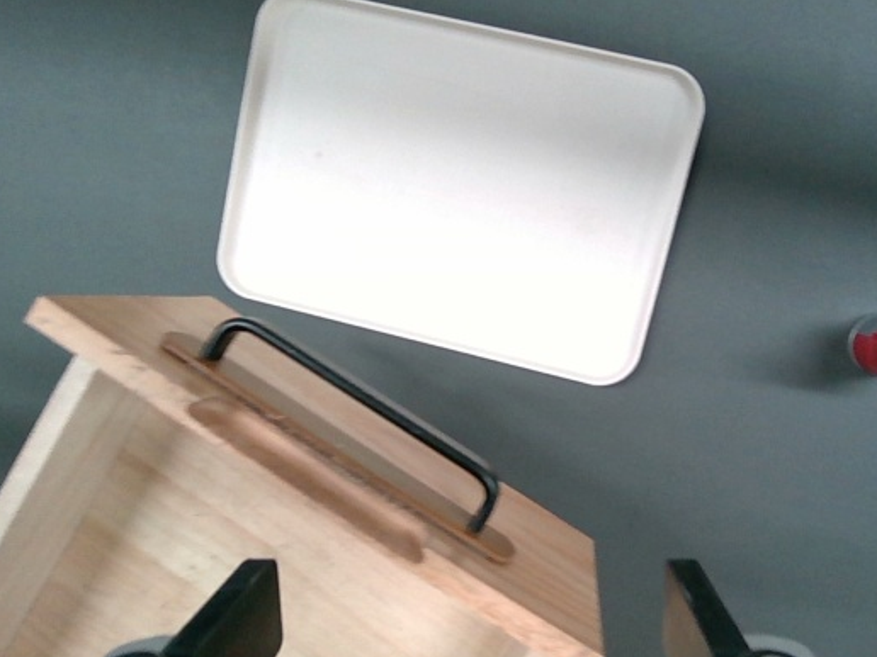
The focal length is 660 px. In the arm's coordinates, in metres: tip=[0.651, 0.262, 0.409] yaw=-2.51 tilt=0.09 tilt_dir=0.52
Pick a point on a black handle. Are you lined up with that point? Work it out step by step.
Black handle: at (228, 330)
Spot straight below the gripper: (543, 350)
Offset right in the image ~ -0.143 m
Offset up in the image ~ 0.044 m
Image right, in the arm's axes = (cos(yaw), sin(yaw)) = (cos(-2.51), sin(-2.51)) = (-0.807, -0.590)
Image up, in the arm's axes = (-sin(yaw), cos(yaw)) = (0.590, -0.807)
Move = offset right * image right + offset up * image up = -0.143 * (-0.807, -0.590) + 0.044 * (0.590, -0.807) = (0.141, 0.049) m
New position = tip + move = (0.651, 0.262) + (0.141, 0.049) = (0.792, 0.311) m
Distance to move = sqrt(0.141**2 + 0.049**2) = 0.149 m
Lined up (within 0.02 m)? 0.149 >= 0.02, so no
